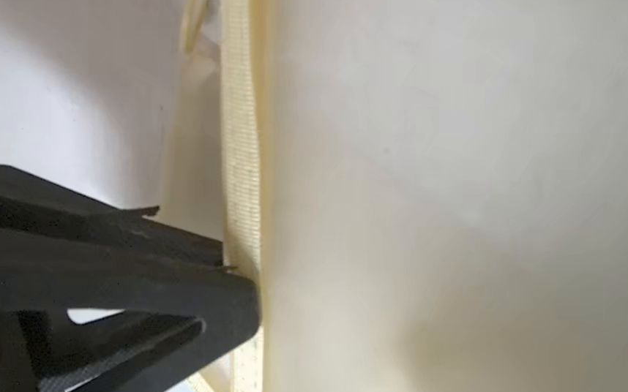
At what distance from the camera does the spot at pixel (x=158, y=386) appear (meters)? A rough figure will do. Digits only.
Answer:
0.13
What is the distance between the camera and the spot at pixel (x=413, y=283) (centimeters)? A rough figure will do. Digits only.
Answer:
11
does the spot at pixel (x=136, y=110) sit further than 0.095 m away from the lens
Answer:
yes
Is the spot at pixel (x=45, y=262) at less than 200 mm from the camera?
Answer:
yes
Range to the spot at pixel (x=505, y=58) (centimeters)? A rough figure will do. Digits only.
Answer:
9
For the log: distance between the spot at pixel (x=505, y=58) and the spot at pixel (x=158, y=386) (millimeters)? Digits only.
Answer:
108
